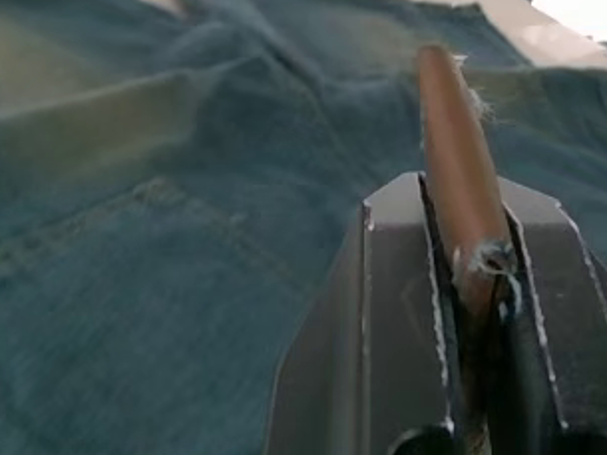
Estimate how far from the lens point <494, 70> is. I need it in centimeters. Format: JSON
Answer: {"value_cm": 51.8}
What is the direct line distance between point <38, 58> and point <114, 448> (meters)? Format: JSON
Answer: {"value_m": 0.225}
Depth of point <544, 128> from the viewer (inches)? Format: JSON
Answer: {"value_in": 19.5}
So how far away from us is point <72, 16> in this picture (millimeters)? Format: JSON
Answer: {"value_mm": 428}
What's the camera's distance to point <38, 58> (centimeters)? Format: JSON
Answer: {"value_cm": 39.0}
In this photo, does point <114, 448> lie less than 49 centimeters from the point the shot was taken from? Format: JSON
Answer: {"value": true}
